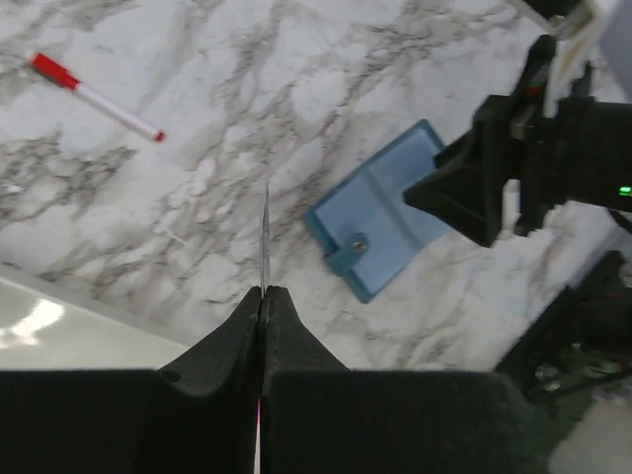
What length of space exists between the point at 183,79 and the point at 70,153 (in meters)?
0.109

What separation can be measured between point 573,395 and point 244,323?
0.520m

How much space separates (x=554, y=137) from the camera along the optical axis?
0.240 m

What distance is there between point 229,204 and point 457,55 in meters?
0.305

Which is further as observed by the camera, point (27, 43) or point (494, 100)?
point (27, 43)

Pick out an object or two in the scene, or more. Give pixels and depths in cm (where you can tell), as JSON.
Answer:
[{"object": "credit card", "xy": [263, 242]}, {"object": "card holder", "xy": [378, 212], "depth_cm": 40.5}, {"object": "red-and-white pen", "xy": [97, 96], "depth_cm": 31.9}]

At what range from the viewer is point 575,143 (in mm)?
241

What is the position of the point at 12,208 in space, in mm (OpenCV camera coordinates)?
(-220, -20, 293)

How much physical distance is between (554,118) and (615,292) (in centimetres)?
40.3

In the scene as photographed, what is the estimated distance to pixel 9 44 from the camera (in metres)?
0.300

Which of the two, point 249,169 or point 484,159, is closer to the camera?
point 484,159

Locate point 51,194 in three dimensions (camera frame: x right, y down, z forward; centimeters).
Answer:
(-19.7, -3.2, 30.4)

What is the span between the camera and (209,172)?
354mm

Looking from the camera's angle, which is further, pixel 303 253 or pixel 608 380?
pixel 608 380

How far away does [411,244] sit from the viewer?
1.375ft

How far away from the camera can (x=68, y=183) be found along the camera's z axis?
309 mm

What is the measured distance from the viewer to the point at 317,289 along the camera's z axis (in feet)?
1.265

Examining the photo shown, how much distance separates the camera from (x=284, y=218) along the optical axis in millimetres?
378
